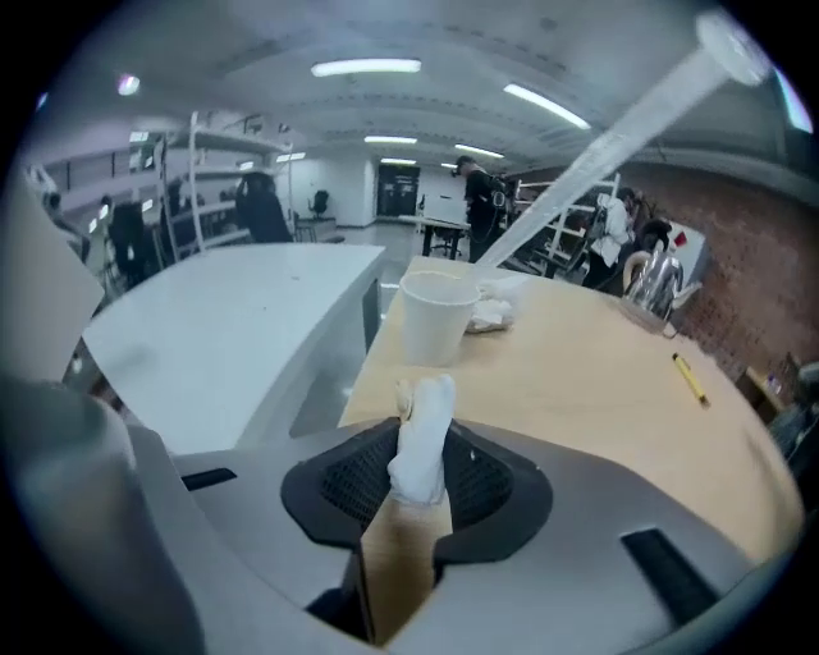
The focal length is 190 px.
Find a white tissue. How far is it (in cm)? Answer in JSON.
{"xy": [416, 470], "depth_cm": 9.1}
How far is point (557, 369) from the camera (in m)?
0.19
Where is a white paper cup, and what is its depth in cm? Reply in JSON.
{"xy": [425, 289], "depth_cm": 19.7}
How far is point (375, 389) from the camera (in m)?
0.15
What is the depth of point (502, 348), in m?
0.22
